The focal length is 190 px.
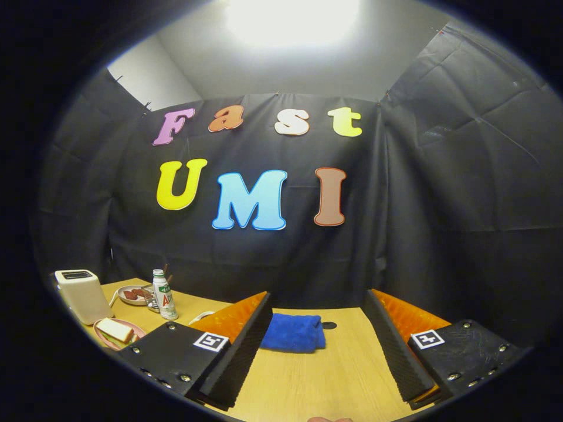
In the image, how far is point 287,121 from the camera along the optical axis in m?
0.945

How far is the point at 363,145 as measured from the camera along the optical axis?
0.890 meters

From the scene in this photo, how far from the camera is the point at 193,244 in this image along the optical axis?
0.843 m

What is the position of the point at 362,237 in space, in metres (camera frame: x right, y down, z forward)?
(0.360, 0.134, 0.797)

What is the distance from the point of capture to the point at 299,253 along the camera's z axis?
80.4 cm

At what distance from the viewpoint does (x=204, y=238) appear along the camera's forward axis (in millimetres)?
845

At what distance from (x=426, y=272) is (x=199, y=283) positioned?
3.246 feet

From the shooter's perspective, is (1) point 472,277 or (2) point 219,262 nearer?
(1) point 472,277

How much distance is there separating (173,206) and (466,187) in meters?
1.269

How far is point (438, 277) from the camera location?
485 mm

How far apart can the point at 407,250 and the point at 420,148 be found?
516mm

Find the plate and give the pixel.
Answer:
[136,329]

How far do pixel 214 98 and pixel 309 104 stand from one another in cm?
65.7

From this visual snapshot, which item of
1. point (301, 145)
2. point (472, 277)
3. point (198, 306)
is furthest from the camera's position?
point (301, 145)

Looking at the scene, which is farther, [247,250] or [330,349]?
[247,250]

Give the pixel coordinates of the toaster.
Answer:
[81, 295]

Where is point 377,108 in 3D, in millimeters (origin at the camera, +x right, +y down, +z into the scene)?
(562, -766, 946)

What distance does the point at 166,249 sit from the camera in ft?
2.775

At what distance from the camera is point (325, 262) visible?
0.789 meters
